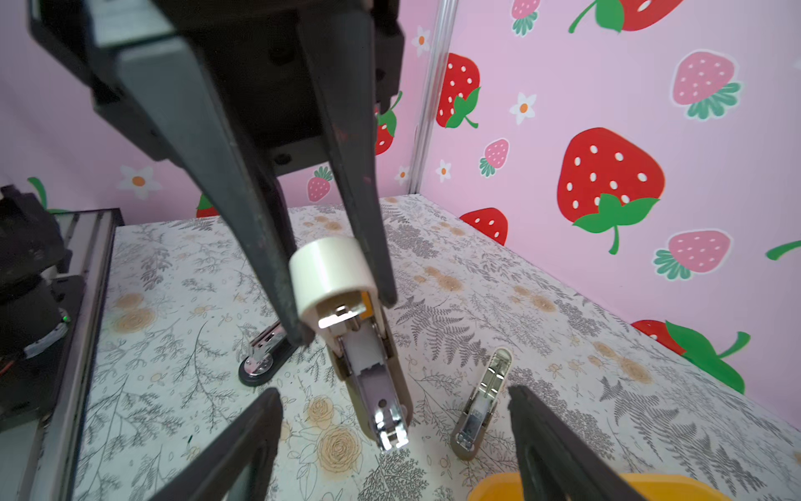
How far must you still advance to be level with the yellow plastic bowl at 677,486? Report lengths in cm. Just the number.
5.5
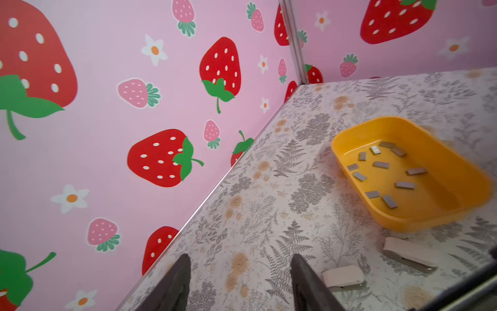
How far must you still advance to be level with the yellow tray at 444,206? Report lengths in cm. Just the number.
18.2
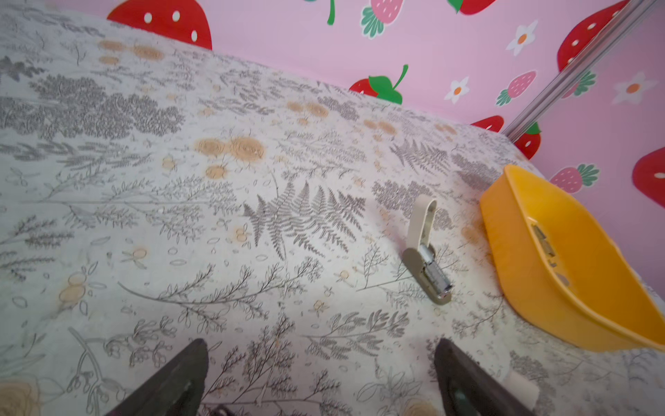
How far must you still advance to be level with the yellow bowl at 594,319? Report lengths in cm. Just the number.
9.5
